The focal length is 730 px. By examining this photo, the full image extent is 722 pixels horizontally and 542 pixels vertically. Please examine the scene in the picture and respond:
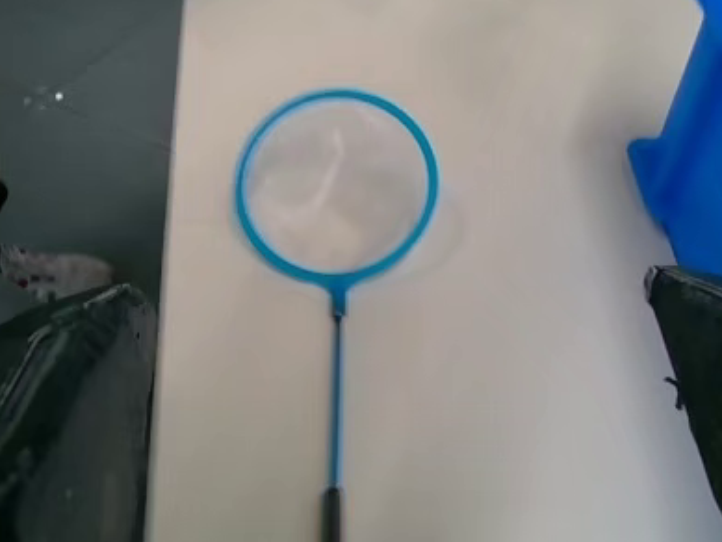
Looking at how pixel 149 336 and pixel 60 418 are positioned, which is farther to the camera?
pixel 149 336

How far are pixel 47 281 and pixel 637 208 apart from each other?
839 millimetres

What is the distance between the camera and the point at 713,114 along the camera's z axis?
23.0cm

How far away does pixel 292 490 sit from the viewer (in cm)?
21.1

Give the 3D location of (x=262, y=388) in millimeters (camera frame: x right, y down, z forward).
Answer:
(-31, 37, 232)

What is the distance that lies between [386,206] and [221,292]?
2.81 inches

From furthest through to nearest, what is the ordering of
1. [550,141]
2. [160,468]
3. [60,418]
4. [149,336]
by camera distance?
[550,141] > [160,468] > [149,336] > [60,418]

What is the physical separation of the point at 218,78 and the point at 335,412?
0.590ft

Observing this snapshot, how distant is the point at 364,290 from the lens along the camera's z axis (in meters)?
0.256

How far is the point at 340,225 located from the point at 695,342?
0.194m

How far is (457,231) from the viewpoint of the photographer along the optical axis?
27.5 cm

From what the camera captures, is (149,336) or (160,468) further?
(160,468)

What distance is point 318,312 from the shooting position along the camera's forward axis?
9.82 inches

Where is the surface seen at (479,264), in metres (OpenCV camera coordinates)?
(0.043, -0.003, 0.265)

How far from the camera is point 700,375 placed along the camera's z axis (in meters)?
0.088

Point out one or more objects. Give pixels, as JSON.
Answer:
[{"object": "net", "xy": [338, 184]}]

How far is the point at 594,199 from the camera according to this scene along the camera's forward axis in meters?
0.286

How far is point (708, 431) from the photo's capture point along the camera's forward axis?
86 millimetres
